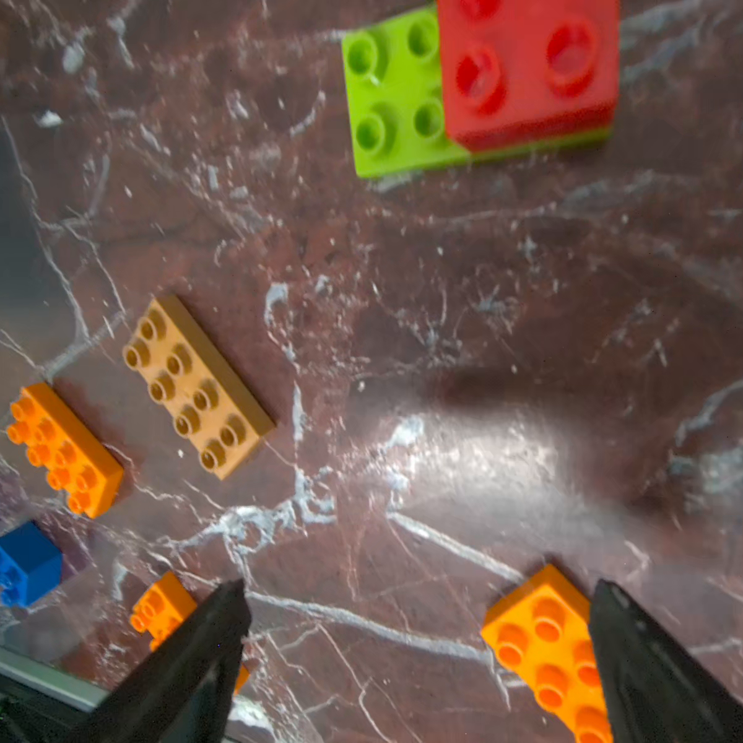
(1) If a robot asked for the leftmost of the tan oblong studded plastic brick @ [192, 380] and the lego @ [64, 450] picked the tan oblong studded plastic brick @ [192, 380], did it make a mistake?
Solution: yes
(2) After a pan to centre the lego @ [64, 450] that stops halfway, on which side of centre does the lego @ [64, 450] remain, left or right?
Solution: left
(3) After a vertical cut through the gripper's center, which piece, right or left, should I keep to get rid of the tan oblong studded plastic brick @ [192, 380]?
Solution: right
